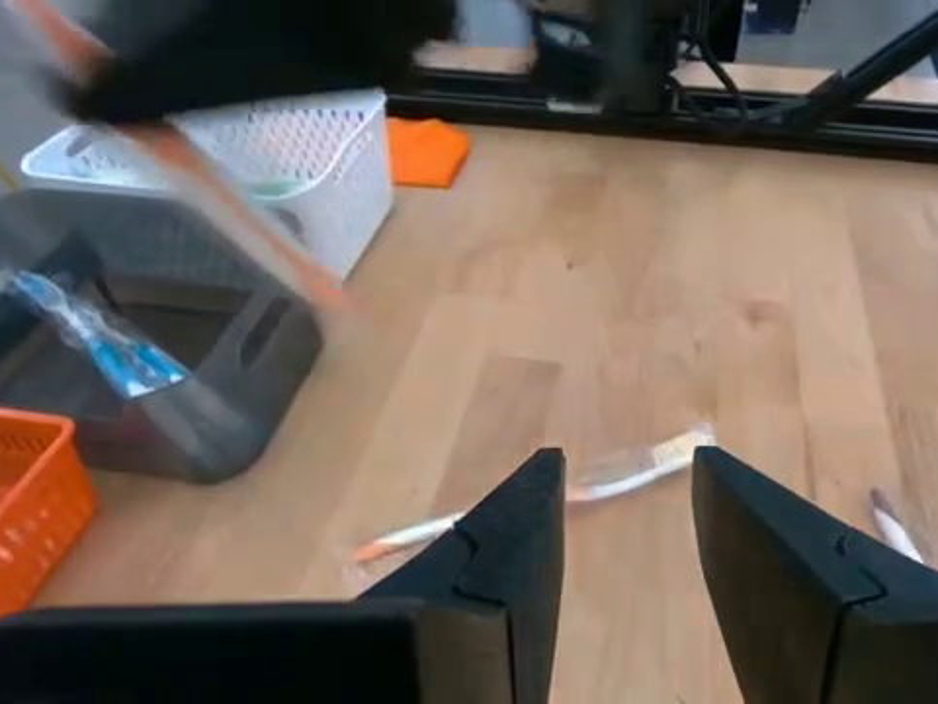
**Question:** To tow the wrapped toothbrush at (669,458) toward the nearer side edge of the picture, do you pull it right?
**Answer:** yes

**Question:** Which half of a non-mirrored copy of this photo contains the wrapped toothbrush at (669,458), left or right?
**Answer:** right

